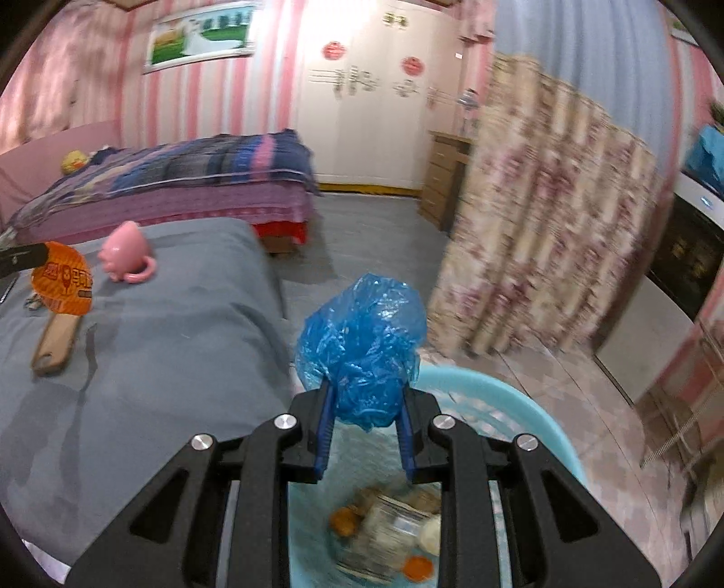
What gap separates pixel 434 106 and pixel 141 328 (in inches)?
114.32

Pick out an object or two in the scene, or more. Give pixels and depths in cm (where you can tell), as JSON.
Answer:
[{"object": "crumpled blue plastic bag", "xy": [362, 343], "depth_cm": 10.9}, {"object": "light blue basket", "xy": [519, 407], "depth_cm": 22.0}, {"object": "wrapper", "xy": [64, 285]}]

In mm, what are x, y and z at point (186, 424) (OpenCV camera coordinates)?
(-140, 101, 172)

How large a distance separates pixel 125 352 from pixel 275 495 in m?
0.28

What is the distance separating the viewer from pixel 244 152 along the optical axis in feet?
3.55

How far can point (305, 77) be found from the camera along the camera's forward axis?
1.82 m

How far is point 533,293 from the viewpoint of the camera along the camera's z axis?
790 mm

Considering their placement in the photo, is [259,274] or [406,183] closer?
[259,274]

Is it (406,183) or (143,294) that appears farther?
(406,183)

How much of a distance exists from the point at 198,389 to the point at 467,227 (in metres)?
0.69

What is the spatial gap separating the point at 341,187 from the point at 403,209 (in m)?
0.65

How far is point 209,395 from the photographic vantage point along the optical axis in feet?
0.65

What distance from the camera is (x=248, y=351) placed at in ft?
0.84

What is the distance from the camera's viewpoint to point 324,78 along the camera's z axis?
6.138 ft

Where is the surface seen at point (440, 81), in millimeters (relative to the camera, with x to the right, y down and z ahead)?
(768, -2125, 2057)

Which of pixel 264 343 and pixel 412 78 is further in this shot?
pixel 412 78

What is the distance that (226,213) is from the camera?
1102 millimetres

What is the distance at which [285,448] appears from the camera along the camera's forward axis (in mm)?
70
